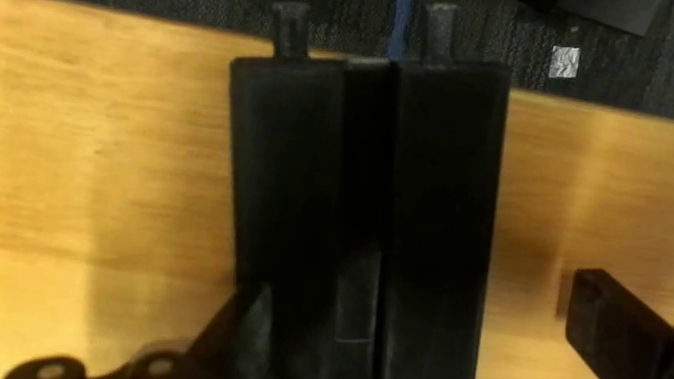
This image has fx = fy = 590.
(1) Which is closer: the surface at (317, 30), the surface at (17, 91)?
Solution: surface at (17, 91)
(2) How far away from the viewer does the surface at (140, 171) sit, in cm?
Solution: 15.4
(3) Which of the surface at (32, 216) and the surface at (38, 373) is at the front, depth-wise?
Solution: surface at (38, 373)
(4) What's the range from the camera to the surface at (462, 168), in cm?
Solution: 14.4
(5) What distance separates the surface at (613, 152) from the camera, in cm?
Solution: 16.1
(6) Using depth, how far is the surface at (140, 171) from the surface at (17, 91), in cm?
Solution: 3.6
